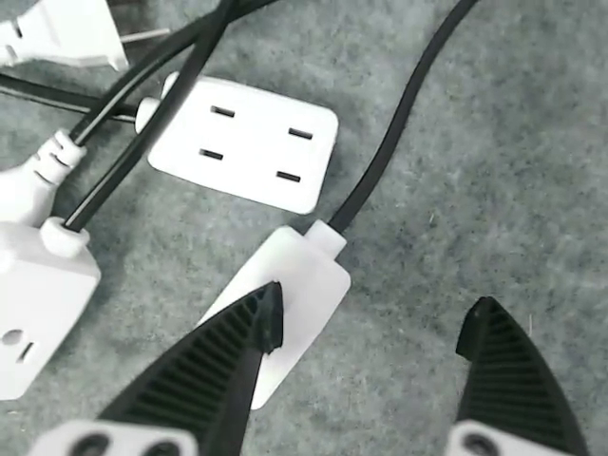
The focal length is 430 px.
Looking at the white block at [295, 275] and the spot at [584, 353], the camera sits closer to the white block at [295, 275].
